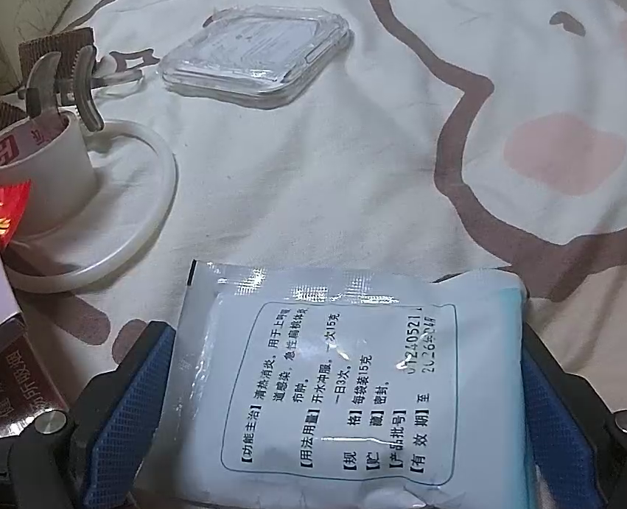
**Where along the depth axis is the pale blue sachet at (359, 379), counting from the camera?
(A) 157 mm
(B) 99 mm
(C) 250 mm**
(B) 99 mm

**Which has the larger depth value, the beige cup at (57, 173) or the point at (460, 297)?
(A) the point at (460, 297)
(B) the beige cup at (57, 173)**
(B) the beige cup at (57, 173)

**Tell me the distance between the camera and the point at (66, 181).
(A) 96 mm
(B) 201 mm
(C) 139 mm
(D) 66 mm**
(C) 139 mm

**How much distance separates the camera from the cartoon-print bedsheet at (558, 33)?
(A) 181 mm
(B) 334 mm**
(A) 181 mm

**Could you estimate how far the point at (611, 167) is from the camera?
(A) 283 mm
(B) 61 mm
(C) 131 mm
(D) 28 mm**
(C) 131 mm

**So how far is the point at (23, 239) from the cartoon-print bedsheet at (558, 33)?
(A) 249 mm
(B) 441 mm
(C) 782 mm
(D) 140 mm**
(A) 249 mm

